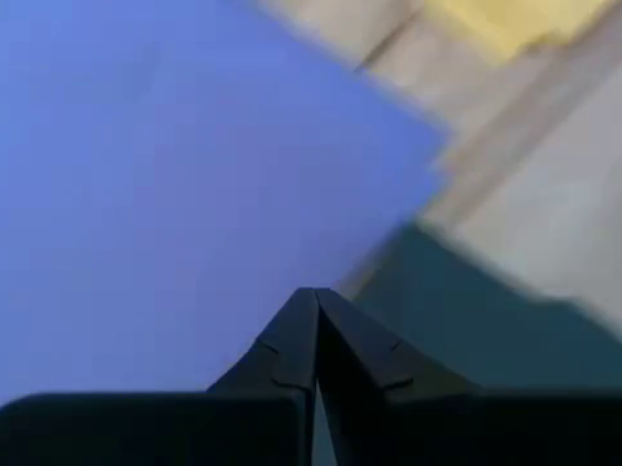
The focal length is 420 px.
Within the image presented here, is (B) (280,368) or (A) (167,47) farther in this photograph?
(A) (167,47)

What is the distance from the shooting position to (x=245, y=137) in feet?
0.584

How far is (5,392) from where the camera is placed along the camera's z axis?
161 mm

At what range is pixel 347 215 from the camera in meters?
0.167

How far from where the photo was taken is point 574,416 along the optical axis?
0.122ft

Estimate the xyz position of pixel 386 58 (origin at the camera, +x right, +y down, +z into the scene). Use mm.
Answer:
(32, -74, 181)

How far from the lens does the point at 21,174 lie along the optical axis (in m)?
0.184

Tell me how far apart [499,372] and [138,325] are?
0.445 feet

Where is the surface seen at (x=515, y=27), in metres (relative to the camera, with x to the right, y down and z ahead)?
(0.084, -0.085, 0.179)

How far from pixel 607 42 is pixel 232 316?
184 millimetres

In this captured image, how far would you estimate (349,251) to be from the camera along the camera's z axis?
163 mm

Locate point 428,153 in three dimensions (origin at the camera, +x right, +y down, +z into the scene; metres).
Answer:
(0.046, -0.032, 0.170)

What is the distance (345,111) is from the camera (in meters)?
0.177

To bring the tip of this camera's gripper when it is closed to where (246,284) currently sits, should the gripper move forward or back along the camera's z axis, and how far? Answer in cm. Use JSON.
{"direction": "forward", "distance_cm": 5.4}

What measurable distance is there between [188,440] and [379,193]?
142 mm

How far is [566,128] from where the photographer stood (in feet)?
0.552

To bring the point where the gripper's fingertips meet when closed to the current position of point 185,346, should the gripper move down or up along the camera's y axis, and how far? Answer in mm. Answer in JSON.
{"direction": "down", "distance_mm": 24}

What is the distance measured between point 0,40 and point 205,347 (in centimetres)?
19.0

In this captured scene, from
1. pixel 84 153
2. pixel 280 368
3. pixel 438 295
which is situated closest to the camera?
pixel 280 368

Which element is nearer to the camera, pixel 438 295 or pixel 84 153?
pixel 438 295

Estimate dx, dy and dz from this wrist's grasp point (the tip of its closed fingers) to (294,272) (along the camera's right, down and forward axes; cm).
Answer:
(-0.9, -0.5, 5.3)

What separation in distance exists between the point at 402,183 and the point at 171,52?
4.79 inches

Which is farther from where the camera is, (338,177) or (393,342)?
(338,177)

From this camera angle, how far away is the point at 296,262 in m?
0.164

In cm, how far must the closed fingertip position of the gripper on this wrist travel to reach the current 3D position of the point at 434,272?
6.6

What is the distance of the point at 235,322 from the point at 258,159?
0.221 feet

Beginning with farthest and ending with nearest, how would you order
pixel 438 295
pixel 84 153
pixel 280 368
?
pixel 84 153
pixel 438 295
pixel 280 368
